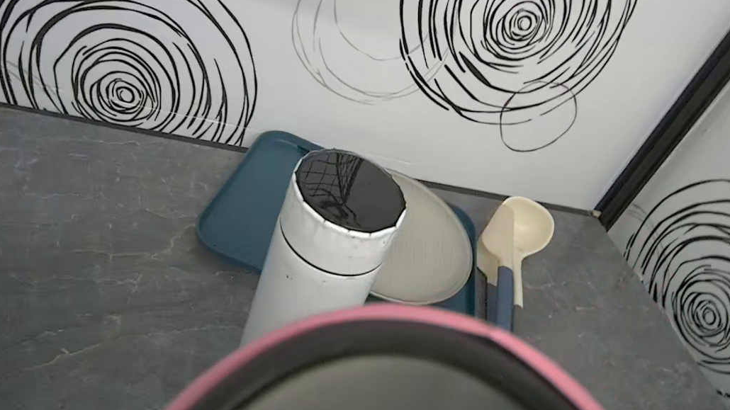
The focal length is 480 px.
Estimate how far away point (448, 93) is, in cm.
66.1
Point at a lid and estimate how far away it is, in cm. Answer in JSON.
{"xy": [352, 193], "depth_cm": 25.1}
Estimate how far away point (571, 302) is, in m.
0.607
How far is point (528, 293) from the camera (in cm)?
58.9
